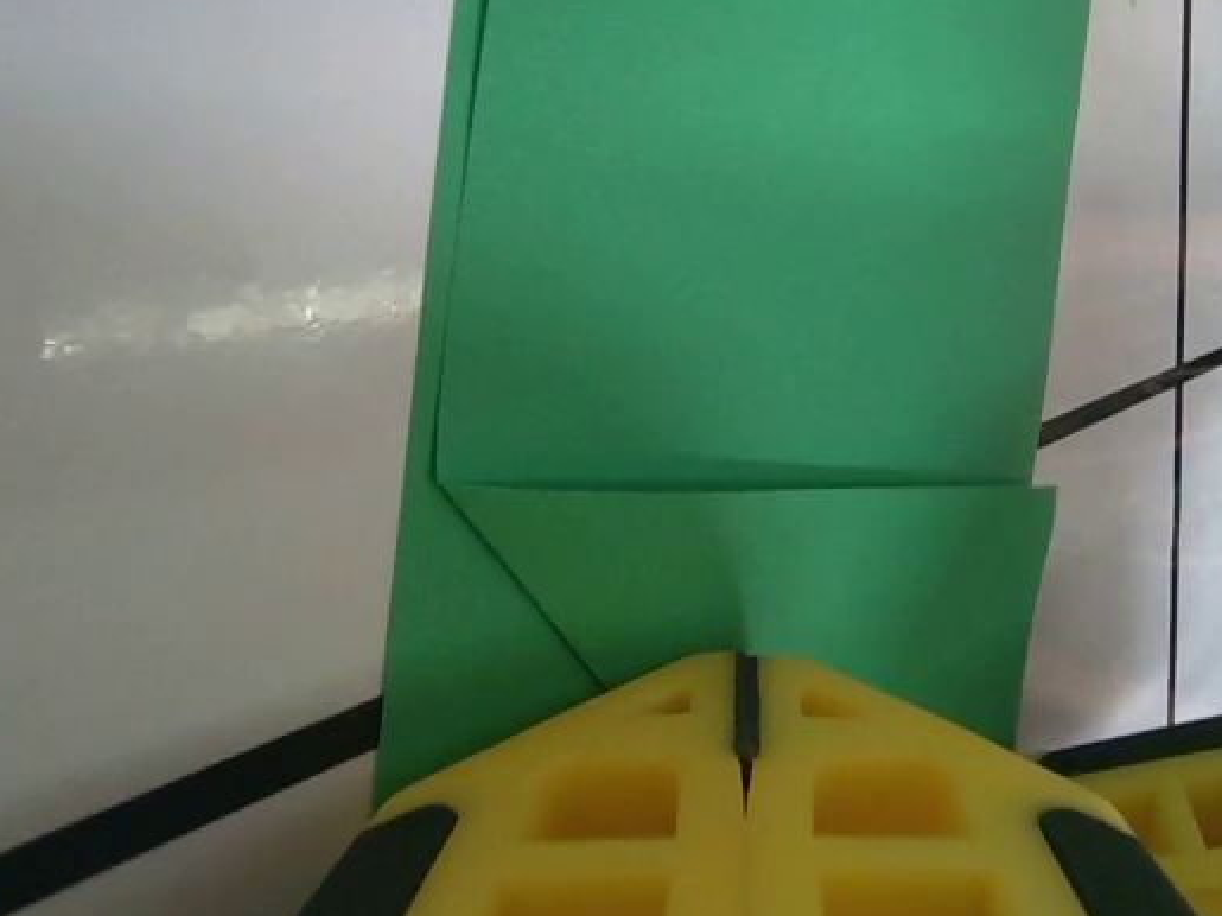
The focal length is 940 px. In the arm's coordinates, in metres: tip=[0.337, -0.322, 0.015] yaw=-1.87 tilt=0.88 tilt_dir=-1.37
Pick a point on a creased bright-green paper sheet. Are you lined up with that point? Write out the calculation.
Creased bright-green paper sheet: at (762, 214)
Going straight down, the gripper lands at: (712, 689)
Gap right in the picture ≈ 0.006 m
Gap up in the picture ≈ 0.049 m
Picture right, in the arm's axes = (cos(yaw), sin(yaw)) = (cos(-1.87), sin(-1.87)) = (-0.295, -0.956)
Picture up, in the arm's axes = (-sin(yaw), cos(yaw)) = (0.956, -0.295)
Move = gap right × picture right + gap up × picture up = 0.006 × (-0.295, -0.956) + 0.049 × (0.956, -0.295) = (0.045, -0.020) m
Goal = tip + move = (0.337, -0.322) + (0.045, -0.020) = (0.382, -0.342) m
Distance to move = √(0.045² + (-0.020)²) = 0.049 m
Lined up (within 0.02 m)? 0.049 ≥ 0.02, so no
